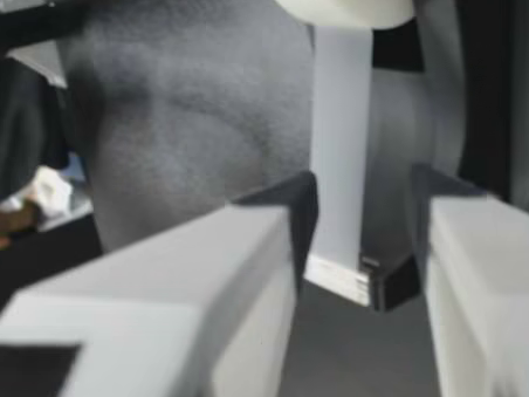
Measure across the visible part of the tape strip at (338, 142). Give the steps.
Physical size ≈ 6.5 cm
Endpoints: (338, 293), (339, 29)
Apparent size = sqrt((339 - 338)^2 + (293 - 29)^2) = 264 px
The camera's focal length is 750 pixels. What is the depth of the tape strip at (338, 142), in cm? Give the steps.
Distance = focal length * physical size / apparent size = 750 * 6.5 / 264 = 18.5 cm
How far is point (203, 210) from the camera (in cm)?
36.0
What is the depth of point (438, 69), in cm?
17.3
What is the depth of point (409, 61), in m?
0.183
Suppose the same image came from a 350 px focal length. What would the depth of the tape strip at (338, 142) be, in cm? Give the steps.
Distance = focal length * physical size / apparent size = 350 * 6.5 / 264 = 8.6 cm
